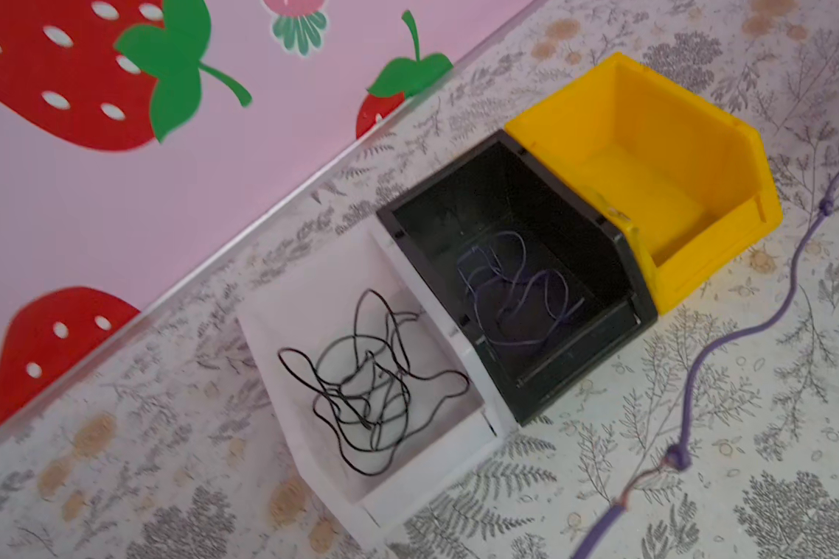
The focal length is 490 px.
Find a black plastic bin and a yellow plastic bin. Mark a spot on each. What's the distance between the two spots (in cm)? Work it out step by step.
Black plastic bin: pixel (497, 193), depth ≈ 42.2 cm
Yellow plastic bin: pixel (659, 159), depth ≈ 42.7 cm
Gap in the image plane ≈ 14.3 cm
Depth gap = 42.7 - 42.2 = 0.5 cm
Distance = √(gap in the image plane² + depth gap²) = √(14.3² + 0.5²) = 14.3 cm
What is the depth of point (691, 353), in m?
0.352
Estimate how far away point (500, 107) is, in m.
0.529
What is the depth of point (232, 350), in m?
0.445
